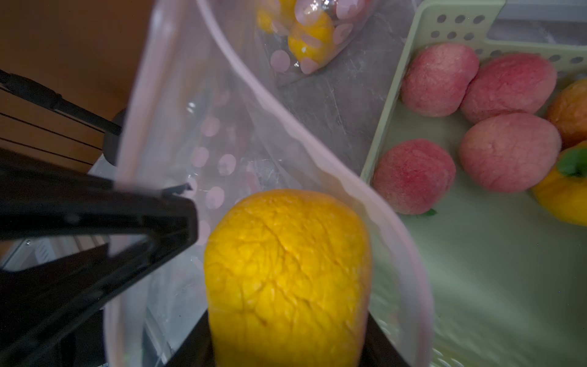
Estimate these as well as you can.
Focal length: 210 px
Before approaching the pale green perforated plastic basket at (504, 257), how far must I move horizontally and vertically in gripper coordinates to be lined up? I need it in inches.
Right: 8.0 in, down: 2.4 in.
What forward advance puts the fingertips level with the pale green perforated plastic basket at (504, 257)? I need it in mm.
Roughly 82 mm.
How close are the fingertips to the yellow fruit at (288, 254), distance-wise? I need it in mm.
Roughly 44 mm.
